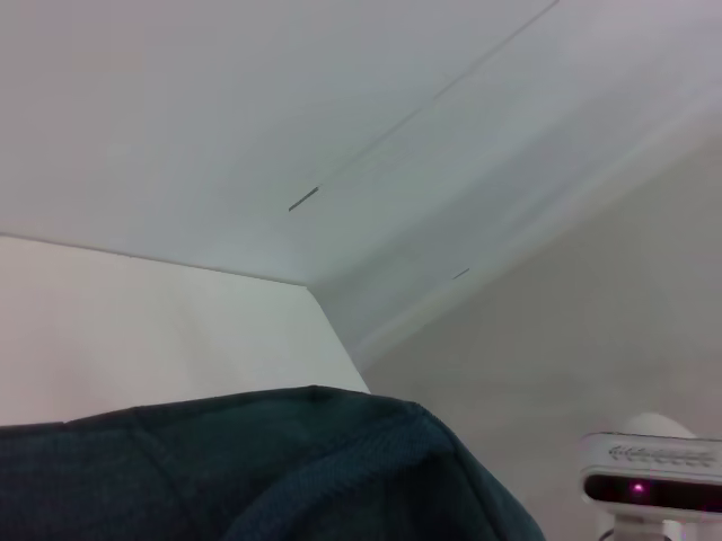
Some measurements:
The camera's distance to the point at (466, 313) comes out to 1579 mm.
The estimated depth of the point at (437, 375) from the camera is 1601 mm.
The distance from the camera to the point at (364, 103) is 562 mm.
The distance between the lens and the point at (566, 152) is 962 mm.
